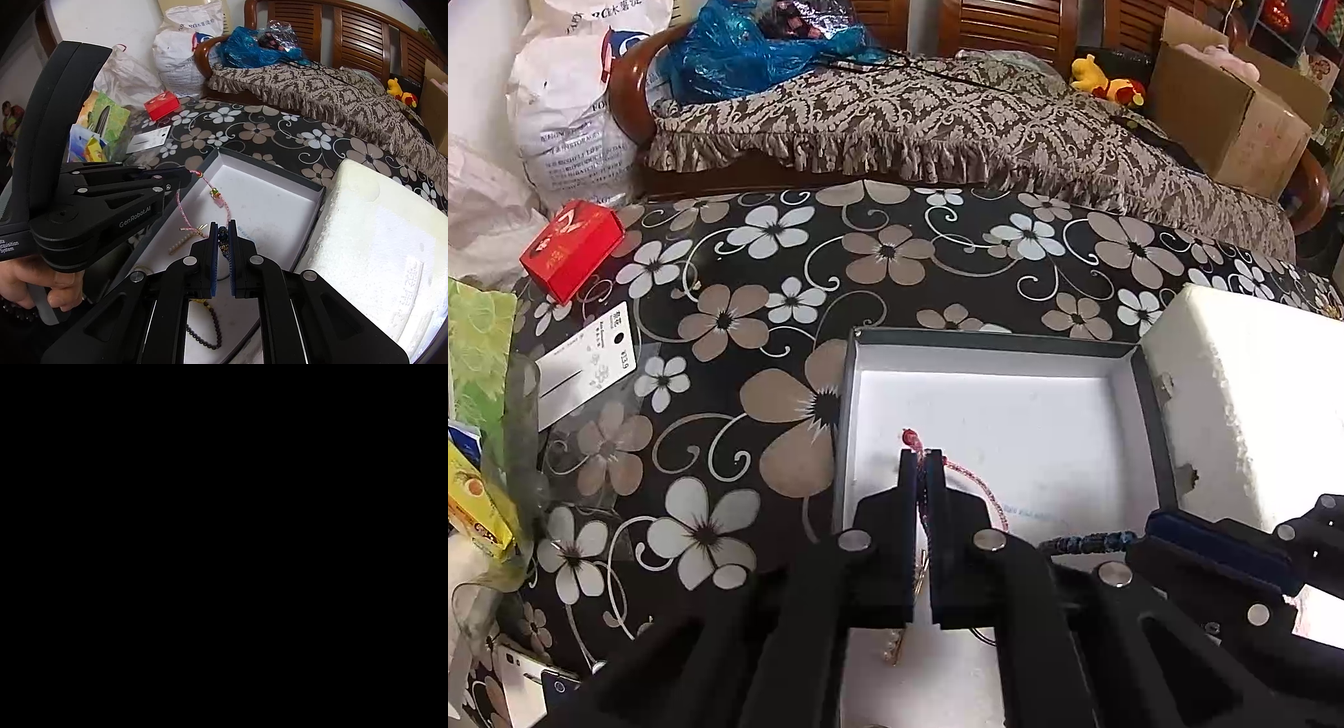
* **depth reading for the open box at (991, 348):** 216 millimetres.
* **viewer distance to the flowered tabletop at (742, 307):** 263 millimetres.
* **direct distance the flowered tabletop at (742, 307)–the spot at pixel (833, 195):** 133 millimetres.
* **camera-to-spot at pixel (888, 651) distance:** 158 millimetres.
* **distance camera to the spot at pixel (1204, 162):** 631 millimetres.
